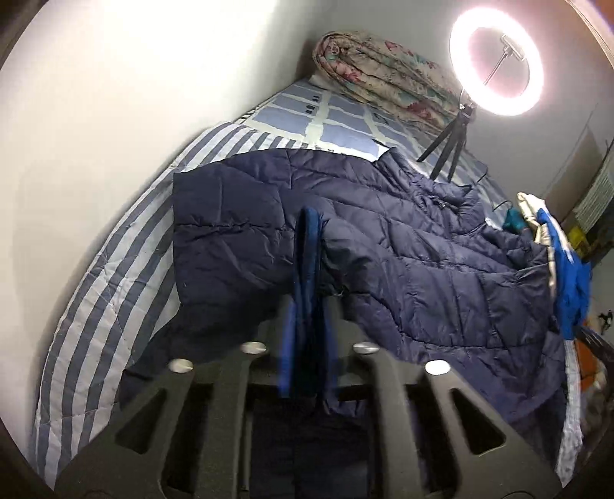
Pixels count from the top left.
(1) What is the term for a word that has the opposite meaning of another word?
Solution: An antonym
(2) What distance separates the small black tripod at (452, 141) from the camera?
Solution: Roughly 43.4cm
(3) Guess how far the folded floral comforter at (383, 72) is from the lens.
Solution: Roughly 71.5cm
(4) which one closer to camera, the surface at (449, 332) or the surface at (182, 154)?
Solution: The surface at (449, 332)
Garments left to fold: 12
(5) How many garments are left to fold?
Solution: 12 garments
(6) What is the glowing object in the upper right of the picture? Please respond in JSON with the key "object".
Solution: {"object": "ring light"}
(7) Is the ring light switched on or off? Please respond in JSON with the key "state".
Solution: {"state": "on"}
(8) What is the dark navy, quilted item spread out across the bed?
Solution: A puffer jacket
